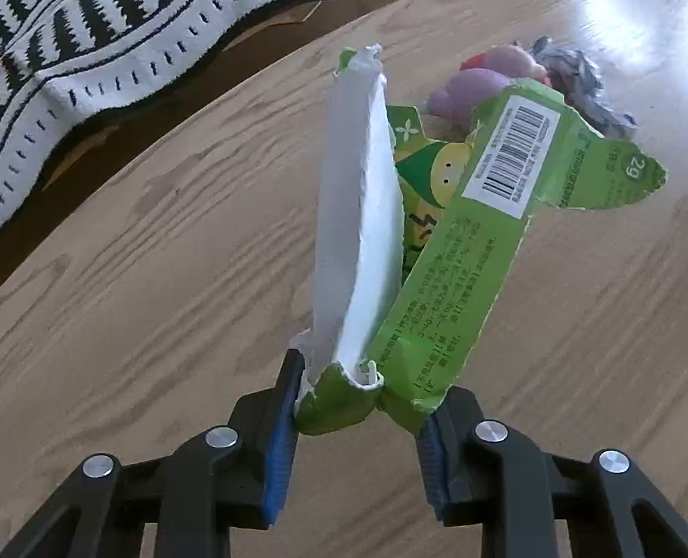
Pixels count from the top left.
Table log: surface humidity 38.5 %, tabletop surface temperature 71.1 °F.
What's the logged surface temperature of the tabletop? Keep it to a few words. 71.1 °F
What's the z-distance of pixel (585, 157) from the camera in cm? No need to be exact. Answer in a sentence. The z-distance from the camera to pixel (585, 157) is 10 cm.
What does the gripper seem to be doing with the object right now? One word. Holding
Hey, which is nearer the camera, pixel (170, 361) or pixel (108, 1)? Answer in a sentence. In the depth comparison of pixel (170, 361) and pixel (108, 1), the closer one is pixel (170, 361).
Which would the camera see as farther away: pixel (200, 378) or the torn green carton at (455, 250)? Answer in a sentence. Given pixel (200, 378) and the torn green carton at (455, 250), the farther one from the lens is pixel (200, 378).
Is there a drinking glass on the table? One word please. No
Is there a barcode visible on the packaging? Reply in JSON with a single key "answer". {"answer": "yes"}
